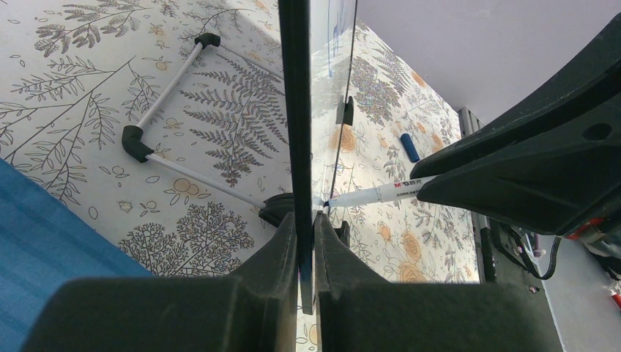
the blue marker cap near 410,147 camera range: 43.4 cm
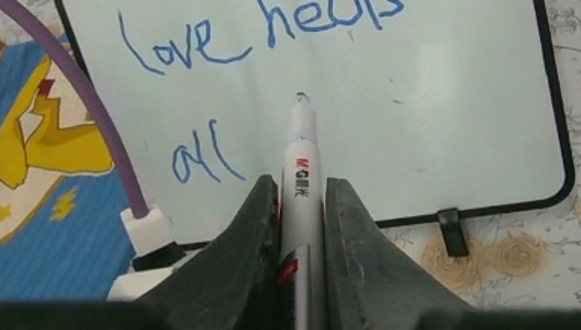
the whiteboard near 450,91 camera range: 37.6 cm
